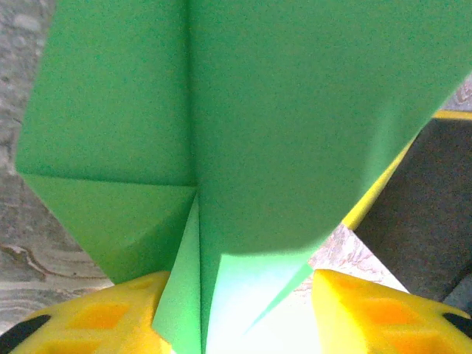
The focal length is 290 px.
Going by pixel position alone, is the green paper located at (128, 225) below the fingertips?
No.
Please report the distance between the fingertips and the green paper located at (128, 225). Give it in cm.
4.1cm.
